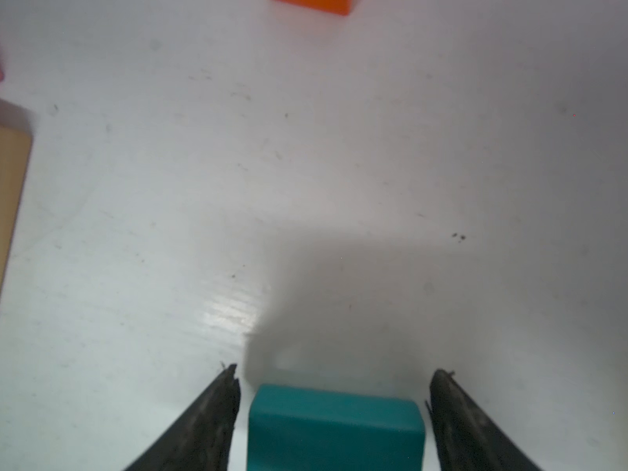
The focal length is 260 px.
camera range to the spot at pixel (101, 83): 9 cm
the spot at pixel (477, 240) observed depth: 9 cm
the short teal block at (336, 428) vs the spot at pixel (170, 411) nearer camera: the short teal block at (336, 428)
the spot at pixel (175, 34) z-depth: 9 cm
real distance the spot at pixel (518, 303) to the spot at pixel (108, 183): 15 cm
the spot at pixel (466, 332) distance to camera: 10 cm
